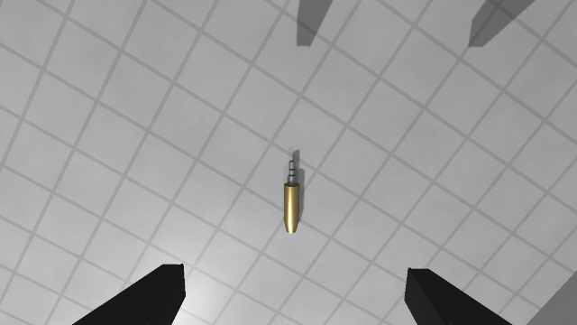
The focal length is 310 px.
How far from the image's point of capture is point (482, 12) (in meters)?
0.162

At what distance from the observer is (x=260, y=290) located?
0.652ft

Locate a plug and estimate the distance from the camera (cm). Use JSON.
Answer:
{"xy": [291, 201], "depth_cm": 17.6}

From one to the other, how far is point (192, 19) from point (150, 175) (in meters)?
0.090

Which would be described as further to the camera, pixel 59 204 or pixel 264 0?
pixel 59 204

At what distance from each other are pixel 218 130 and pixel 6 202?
0.134m

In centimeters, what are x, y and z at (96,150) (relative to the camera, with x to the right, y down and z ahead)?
(-10.9, -0.7, 17.7)

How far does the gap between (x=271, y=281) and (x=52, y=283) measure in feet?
0.455

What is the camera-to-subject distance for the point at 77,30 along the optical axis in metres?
0.162

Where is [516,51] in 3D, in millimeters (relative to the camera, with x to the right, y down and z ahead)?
(122, -59, 167)

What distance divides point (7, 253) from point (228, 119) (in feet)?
0.531

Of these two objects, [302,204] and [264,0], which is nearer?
[264,0]

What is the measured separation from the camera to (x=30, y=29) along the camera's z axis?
162 millimetres

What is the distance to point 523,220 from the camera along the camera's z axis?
0.622 feet

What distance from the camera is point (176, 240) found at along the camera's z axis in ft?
0.624

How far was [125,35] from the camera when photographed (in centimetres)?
16.3

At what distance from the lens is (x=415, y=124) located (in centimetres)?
17.5
